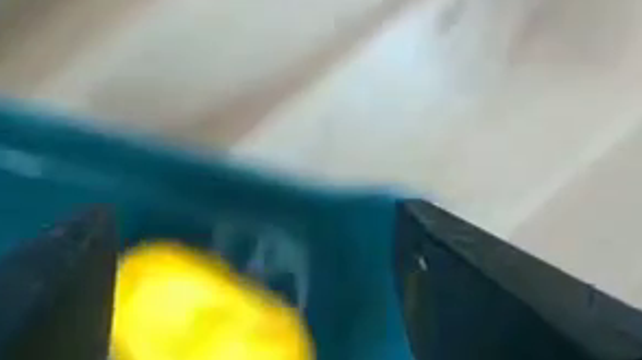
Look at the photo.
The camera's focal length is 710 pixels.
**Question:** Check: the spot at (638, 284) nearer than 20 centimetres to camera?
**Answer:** Nope

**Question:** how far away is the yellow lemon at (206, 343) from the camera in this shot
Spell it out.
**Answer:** Twenty centimetres

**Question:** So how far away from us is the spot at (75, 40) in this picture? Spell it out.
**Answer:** Twenty-two centimetres

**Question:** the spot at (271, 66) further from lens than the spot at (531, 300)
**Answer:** Yep

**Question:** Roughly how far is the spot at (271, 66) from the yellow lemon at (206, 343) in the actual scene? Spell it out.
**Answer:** Ten centimetres

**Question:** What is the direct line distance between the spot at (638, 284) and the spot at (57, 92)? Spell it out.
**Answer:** Twenty-two centimetres

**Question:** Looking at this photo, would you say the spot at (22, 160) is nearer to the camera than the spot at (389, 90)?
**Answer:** Yep

